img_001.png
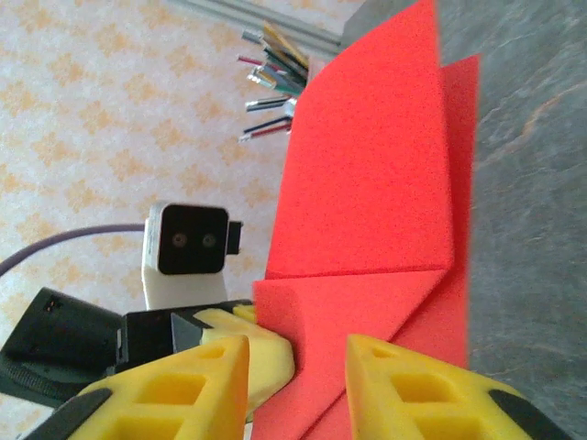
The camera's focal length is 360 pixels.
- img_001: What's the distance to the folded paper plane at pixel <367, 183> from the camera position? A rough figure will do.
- 14cm
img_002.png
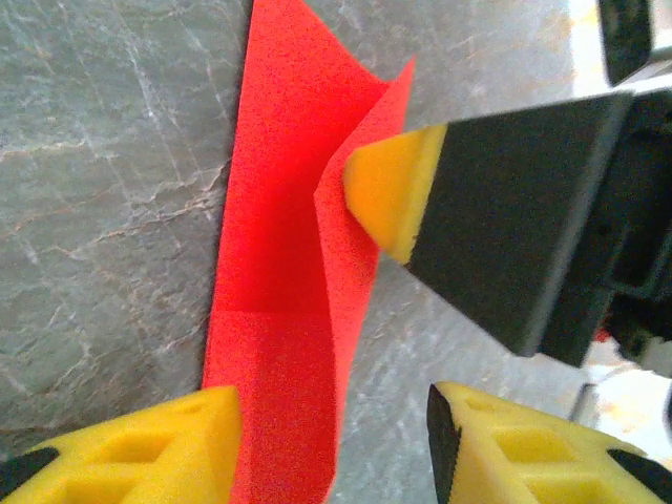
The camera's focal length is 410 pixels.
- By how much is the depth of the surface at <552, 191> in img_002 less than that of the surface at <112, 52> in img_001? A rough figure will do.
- 55cm
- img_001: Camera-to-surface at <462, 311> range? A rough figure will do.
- 11cm
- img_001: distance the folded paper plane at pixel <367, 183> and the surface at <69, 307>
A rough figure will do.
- 21cm
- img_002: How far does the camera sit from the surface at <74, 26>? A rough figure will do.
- 9cm
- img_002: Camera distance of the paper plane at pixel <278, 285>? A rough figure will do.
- 13cm
